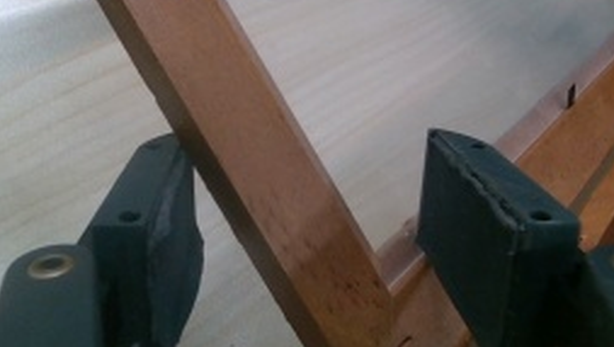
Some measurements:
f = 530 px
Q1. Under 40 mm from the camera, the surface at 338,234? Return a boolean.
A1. False

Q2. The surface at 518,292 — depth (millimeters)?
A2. 72 mm

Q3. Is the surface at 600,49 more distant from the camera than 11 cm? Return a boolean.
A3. True

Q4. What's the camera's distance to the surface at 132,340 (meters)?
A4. 0.072 m

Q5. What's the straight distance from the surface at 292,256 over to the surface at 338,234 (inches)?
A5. 0.4 in

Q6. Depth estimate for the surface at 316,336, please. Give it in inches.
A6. 3.4 in

